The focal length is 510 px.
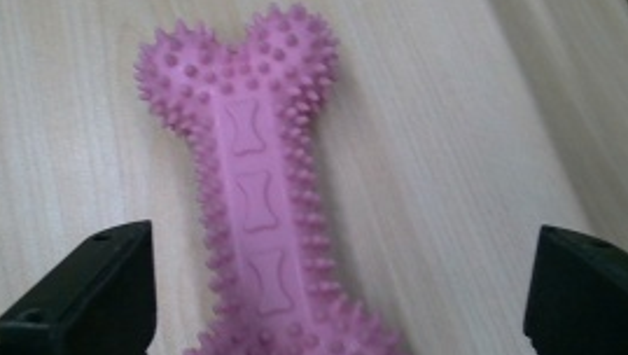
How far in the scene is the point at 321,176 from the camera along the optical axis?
16.0 centimetres

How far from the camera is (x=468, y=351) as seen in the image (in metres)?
0.14

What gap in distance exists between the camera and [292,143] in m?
0.14

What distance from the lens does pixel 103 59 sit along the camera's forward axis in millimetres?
172

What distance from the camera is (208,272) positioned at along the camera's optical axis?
0.15 metres

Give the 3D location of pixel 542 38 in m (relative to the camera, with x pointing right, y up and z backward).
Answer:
(0.076, 0.046, -0.176)

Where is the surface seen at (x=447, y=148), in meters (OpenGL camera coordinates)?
(0.042, 0.009, -0.164)

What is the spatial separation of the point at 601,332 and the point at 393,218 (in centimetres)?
8.1

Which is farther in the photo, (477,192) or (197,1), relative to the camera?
(197,1)

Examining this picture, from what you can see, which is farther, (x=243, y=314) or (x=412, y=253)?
(x=412, y=253)

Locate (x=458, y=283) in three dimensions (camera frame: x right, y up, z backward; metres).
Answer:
(0.043, -0.032, -0.150)

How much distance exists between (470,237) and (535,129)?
42 millimetres

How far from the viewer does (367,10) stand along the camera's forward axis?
179 mm

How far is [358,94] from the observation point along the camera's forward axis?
169 millimetres

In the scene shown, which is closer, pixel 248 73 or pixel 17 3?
pixel 248 73

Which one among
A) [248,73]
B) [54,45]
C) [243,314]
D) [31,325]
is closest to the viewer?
[31,325]

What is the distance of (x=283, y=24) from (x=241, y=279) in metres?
0.07

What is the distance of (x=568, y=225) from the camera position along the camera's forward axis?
0.513ft

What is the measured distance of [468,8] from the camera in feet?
0.59

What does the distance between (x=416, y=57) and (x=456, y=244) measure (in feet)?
0.21

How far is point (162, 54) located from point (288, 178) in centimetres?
5.0

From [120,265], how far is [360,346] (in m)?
0.06

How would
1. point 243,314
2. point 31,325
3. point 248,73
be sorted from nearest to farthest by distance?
point 31,325, point 243,314, point 248,73
